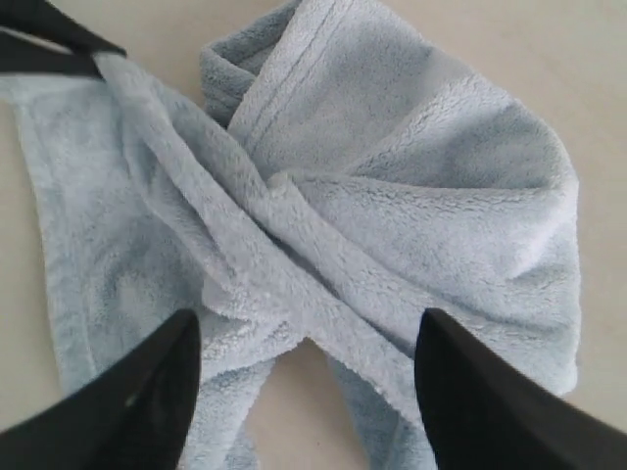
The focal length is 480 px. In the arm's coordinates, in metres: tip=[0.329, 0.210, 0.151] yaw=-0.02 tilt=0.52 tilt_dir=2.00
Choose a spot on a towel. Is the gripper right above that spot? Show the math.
Towel: at (356, 185)
Spot straight below the gripper: (349, 314)
Offset right in the image ≈ 0.001 m
Offset up in the image ≈ 0.053 m
Image right, in the arm's axes = (cos(yaw), sin(yaw)) = (cos(-0.02), sin(-0.02)) = (1.000, -0.020)
Image up, in the arm's axes = (-sin(yaw), cos(yaw)) = (0.020, 1.000)
Move = offset right × image right + offset up × image up = 0.001 × (1.000, -0.020) + 0.053 × (0.020, 1.000) = (0.002, 0.053) m
Goal = tip + move = (0.329, 0.210) + (0.002, 0.053) = (0.331, 0.263) m
Distance to move = √(0.002² + 0.053²) = 0.053 m
Lined up (within 0.02 m)? 0.053 ≥ 0.02, so no
